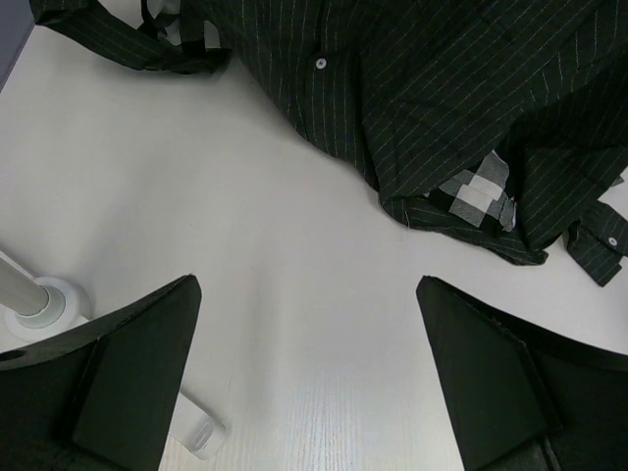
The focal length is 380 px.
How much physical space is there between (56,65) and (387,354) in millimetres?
496

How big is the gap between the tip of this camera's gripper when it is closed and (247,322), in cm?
23.6

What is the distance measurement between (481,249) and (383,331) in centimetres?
16.1

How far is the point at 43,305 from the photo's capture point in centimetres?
30.1

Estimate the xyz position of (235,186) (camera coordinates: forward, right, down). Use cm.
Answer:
(42.3, -8.8, -5.8)

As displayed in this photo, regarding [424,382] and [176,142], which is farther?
[176,142]

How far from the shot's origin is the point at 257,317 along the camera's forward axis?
0.372 meters

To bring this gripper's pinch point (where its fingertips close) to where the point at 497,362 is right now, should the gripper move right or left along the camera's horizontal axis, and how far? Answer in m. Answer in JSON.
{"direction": "right", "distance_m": 0.045}

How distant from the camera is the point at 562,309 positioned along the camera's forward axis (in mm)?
437

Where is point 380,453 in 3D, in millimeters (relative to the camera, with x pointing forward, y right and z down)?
(344, 59, 194)

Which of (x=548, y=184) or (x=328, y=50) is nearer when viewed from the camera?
(x=328, y=50)

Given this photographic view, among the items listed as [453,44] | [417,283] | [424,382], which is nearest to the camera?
[453,44]

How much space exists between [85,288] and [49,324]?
0.049 m

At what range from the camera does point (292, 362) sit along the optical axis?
0.362 metres

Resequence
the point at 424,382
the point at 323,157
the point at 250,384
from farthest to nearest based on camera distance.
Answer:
the point at 323,157
the point at 424,382
the point at 250,384

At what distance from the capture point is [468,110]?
0.350 meters

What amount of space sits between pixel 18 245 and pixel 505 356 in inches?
16.68

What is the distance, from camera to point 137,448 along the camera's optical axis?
98 mm

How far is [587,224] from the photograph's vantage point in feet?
1.600

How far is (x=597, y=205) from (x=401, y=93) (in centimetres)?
33.5

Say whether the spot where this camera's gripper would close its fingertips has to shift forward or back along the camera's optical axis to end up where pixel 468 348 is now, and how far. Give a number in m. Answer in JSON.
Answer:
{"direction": "back", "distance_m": 0.043}

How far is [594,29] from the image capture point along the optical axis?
0.923 feet

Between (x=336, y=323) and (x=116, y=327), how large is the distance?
1.005ft

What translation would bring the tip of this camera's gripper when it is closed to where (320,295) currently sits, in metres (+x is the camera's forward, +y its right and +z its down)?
(0.243, 0.007, 0.039)

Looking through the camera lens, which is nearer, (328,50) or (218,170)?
(328,50)

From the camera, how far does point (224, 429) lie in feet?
1.032

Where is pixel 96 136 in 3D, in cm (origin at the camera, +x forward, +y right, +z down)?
(41.6, -24.0, -11.2)
